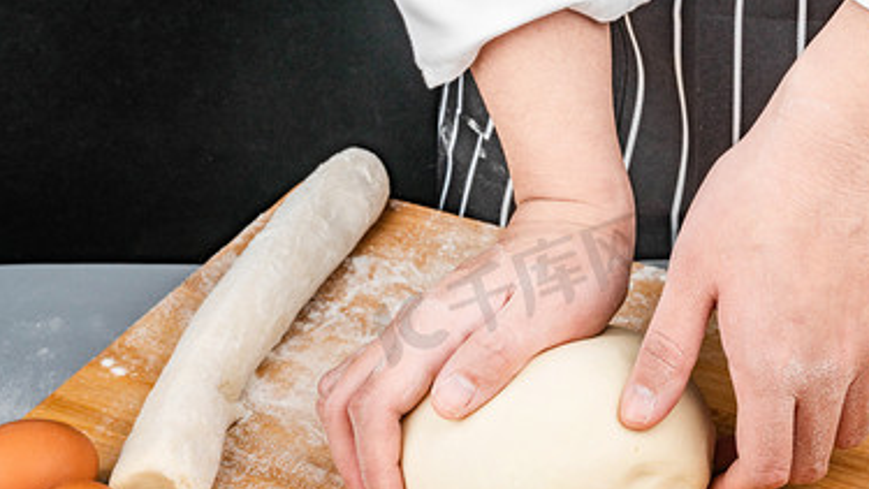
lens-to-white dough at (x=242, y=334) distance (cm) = 82.1
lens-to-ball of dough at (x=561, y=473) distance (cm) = 70.8
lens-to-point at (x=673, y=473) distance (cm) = 71.9
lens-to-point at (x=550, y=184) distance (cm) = 79.5
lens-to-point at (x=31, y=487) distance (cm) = 72.0
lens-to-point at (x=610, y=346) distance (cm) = 74.7
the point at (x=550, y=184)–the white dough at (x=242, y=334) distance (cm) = 16.8
